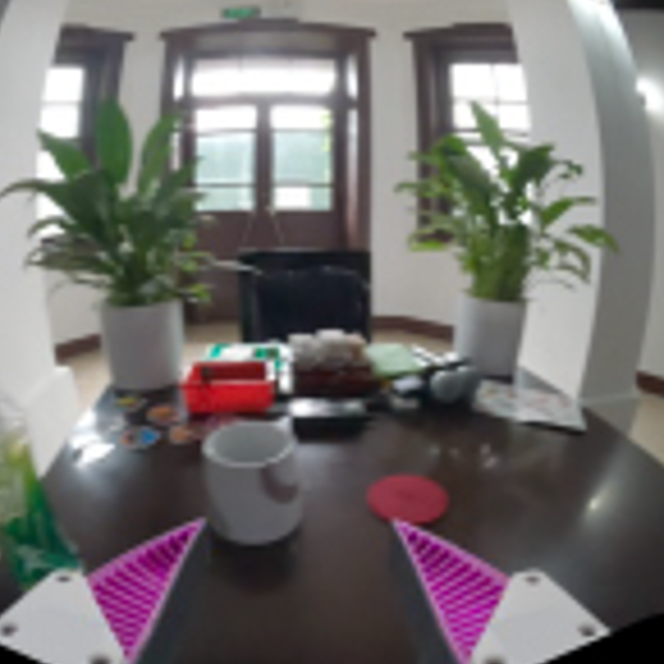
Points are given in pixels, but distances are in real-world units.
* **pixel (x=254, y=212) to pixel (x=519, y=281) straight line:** 3.255 m
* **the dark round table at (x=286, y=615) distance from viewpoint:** 0.255 m
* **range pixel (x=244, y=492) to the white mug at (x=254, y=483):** 0.013 m
